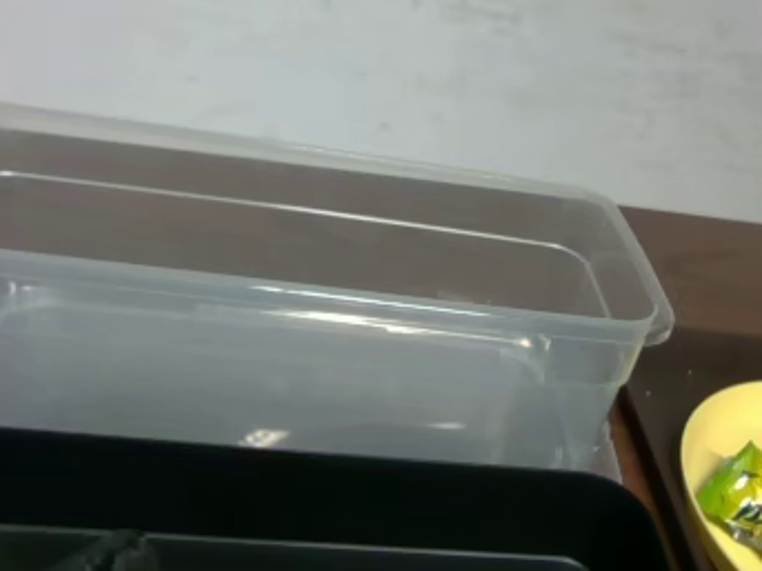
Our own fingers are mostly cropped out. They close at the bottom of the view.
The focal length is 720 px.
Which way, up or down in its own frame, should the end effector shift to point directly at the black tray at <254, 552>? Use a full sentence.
In the tool frame, the vertical direction toward the black tray at <254, 552> is down.
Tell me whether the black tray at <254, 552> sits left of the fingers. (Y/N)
Y
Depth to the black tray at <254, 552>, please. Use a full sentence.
The distance between the lens and the black tray at <254, 552> is 270 millimetres.
